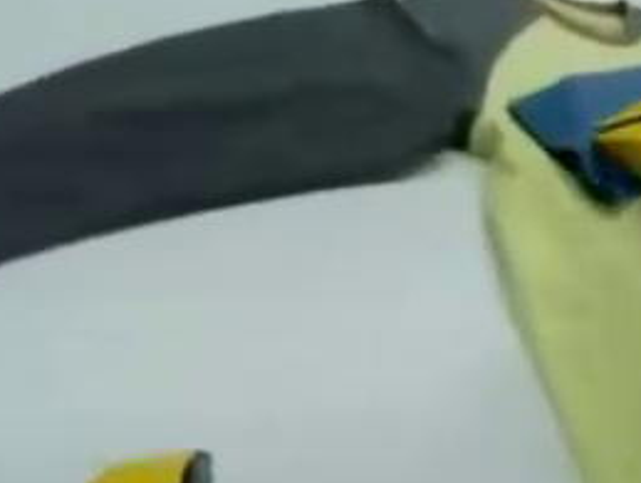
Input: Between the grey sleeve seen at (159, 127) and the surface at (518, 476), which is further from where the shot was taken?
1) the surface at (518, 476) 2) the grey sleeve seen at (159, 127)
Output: 2)
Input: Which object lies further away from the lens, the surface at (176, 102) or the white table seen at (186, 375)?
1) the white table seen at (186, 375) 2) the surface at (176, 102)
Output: 2)
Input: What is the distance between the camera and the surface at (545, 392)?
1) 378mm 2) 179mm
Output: 2)
